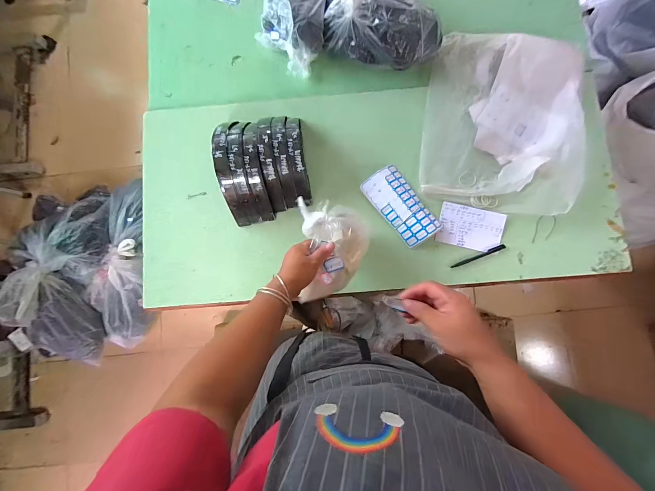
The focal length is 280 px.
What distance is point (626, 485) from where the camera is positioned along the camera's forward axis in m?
0.26

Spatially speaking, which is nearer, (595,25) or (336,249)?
(336,249)

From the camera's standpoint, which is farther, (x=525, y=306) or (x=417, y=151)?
(x=525, y=306)

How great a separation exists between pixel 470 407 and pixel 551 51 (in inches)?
33.75

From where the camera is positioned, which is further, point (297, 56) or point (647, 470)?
point (647, 470)

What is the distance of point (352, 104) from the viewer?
0.74 m

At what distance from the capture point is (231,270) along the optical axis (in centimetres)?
70.0

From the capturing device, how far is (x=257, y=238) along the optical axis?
705 mm

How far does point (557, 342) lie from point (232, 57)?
6.043 ft

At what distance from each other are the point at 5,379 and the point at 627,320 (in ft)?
9.74

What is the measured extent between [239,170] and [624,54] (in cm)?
151.2

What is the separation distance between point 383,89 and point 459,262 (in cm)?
49.2

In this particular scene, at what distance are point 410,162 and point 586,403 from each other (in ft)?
3.73

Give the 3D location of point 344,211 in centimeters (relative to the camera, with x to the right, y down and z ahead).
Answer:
(3.2, -6.7, 54.4)

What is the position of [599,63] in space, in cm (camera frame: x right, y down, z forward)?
(114.0, -76.4, 115.8)

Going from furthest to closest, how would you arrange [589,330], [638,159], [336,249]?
[589,330]
[638,159]
[336,249]

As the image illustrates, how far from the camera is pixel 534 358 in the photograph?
134.8 centimetres

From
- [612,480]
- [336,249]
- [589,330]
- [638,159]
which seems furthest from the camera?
[589,330]

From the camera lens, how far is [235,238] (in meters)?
0.71

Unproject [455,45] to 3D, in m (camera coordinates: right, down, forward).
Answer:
(0.322, -0.502, 0.696)

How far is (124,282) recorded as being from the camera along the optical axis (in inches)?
49.40

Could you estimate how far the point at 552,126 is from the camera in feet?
2.19

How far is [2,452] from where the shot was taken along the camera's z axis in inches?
50.91
